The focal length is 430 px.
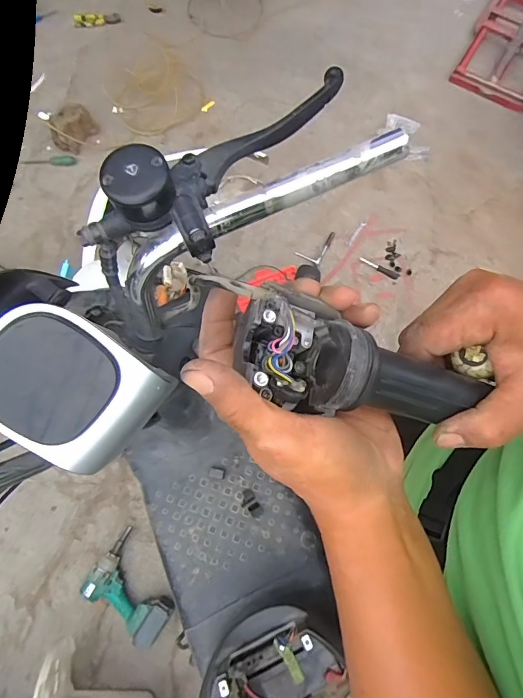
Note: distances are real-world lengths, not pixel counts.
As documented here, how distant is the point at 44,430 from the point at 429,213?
150.0cm

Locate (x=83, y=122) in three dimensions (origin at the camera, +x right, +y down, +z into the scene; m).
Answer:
(-0.613, -0.782, 1.481)

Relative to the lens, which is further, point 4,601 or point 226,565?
point 4,601

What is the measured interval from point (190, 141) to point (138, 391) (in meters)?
1.511

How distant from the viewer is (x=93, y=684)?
3.651ft

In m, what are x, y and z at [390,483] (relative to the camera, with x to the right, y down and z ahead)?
(0.070, 0.073, 0.233)

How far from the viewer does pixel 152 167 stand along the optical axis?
0.932 ft

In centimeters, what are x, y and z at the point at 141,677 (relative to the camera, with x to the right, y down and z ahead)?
(-31.1, 85.2, 111.1)

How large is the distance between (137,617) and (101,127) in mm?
1627

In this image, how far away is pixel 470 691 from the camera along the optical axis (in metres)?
0.224

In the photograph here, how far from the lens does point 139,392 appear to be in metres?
0.370

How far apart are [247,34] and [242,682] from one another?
2.084 m

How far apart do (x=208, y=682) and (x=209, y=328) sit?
643 mm

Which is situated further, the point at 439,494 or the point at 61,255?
the point at 61,255

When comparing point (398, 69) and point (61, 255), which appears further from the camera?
point (398, 69)

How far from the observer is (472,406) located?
0.795ft

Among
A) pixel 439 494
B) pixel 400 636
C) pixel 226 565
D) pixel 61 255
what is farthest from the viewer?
pixel 61 255

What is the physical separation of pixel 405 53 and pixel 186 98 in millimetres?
895

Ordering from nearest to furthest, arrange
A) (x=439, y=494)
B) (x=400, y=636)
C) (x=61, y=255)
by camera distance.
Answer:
(x=400, y=636), (x=439, y=494), (x=61, y=255)

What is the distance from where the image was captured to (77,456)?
36.8 cm

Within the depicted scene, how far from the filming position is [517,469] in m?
0.293

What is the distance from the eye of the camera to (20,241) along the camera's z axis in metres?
1.468

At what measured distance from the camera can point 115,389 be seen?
36.2 centimetres
